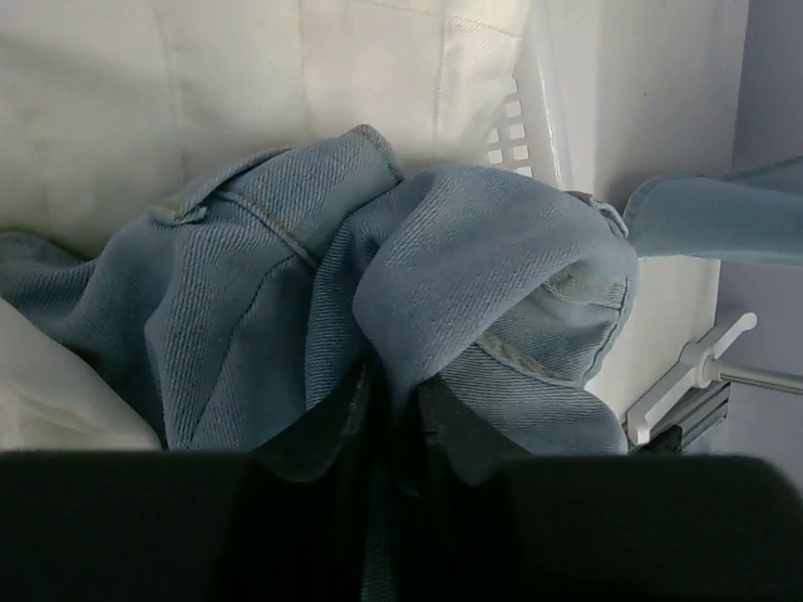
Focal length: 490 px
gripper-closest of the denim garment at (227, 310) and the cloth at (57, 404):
the denim garment
